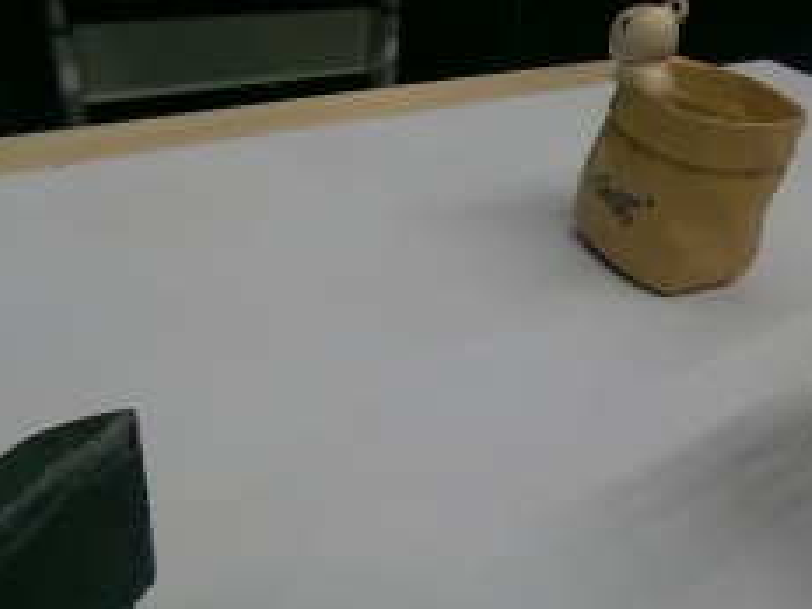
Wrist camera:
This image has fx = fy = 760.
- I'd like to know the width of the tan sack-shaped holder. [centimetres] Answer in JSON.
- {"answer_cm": 7.7}
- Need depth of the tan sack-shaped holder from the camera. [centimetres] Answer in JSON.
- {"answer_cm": 28.9}
